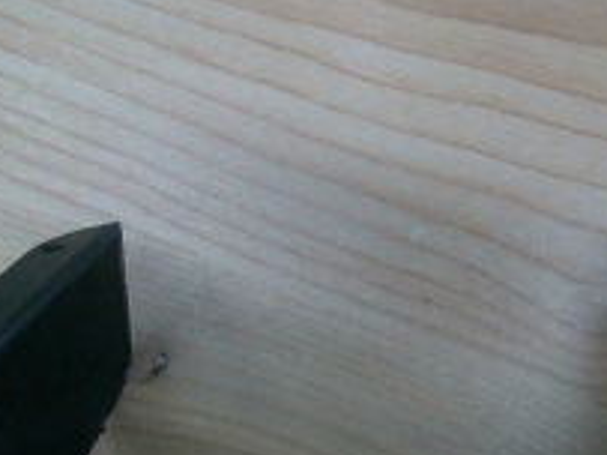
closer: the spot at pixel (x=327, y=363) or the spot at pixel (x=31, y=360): the spot at pixel (x=31, y=360)
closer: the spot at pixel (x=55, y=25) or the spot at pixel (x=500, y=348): the spot at pixel (x=500, y=348)
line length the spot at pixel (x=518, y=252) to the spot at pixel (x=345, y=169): 3.4 cm
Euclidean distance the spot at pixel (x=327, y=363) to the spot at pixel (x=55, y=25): 9.1 cm
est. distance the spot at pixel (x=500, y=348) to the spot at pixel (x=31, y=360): 7.0 cm
